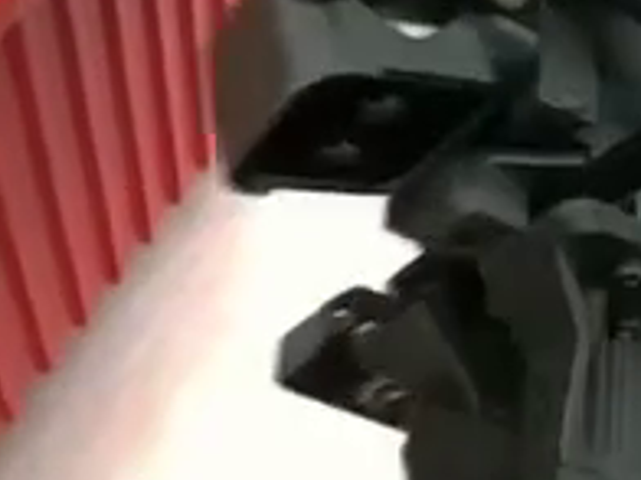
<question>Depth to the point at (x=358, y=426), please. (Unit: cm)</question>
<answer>51.1 centimeters, roughly.</answer>
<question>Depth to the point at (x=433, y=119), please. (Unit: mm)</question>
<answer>205 millimeters from the camera.</answer>
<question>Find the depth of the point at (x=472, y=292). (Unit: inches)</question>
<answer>I'd say 9.2 inches.</answer>
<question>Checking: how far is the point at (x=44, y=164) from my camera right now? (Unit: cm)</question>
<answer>It's about 42.5 centimeters away.</answer>
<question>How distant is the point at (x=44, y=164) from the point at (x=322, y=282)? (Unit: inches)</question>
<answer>It comes to 7.9 inches.</answer>
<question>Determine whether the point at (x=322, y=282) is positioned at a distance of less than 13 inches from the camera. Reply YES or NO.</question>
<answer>NO</answer>
